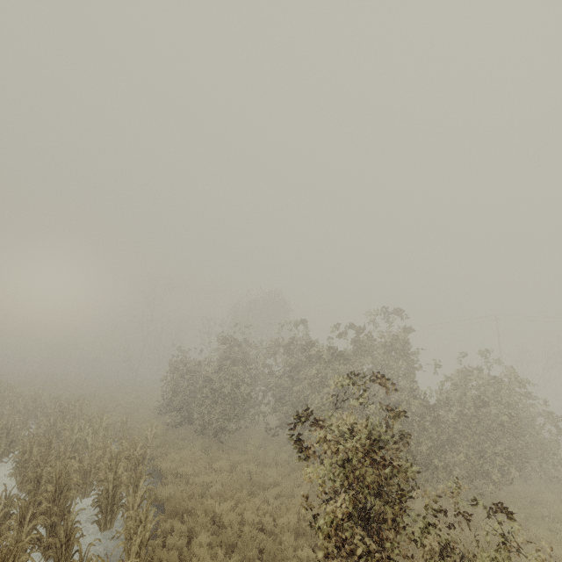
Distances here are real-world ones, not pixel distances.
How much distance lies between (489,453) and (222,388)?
12.1 metres

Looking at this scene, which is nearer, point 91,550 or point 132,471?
point 91,550

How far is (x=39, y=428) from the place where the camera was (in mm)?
14109

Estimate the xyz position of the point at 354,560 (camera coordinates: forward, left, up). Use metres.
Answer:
(3.94, -1.03, -3.92)

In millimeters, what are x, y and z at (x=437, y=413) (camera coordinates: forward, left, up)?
(12477, -6960, -5868)

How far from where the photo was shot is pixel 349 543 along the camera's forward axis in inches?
168

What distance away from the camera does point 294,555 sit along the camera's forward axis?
23.7 feet

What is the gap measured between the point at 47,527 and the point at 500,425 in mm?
14601

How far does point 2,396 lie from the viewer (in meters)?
18.2

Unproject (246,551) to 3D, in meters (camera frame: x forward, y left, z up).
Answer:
(6.81, 0.84, -6.57)

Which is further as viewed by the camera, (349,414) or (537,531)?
(537,531)

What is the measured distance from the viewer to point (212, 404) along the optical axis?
15.6 m

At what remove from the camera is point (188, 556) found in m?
6.61

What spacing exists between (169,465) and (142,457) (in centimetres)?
234

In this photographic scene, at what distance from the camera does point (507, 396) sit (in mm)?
11281

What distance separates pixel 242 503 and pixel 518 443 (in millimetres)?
11012

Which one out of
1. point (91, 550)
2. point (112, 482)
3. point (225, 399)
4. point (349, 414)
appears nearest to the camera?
point (349, 414)

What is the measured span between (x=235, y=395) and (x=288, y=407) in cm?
299

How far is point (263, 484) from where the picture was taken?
1061 cm

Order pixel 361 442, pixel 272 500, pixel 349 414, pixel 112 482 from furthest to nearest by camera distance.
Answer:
pixel 272 500, pixel 112 482, pixel 349 414, pixel 361 442

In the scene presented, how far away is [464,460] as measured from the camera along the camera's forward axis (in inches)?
412

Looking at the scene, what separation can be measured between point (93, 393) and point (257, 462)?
21258 mm

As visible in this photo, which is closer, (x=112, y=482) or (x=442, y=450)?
(x=112, y=482)
